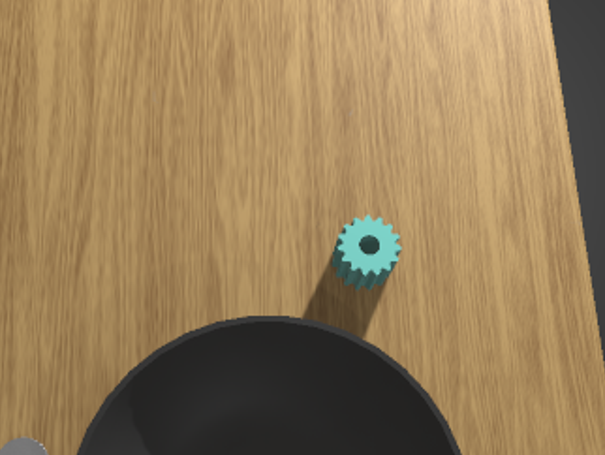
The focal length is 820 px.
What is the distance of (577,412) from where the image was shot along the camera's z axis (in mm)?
406

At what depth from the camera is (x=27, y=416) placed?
1.250ft

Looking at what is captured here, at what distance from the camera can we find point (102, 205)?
16.75 inches

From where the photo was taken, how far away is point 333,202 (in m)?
0.44

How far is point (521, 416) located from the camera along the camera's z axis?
0.40m

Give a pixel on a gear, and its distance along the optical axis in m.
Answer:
[369, 241], 0.414 m

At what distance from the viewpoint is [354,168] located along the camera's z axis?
0.45m
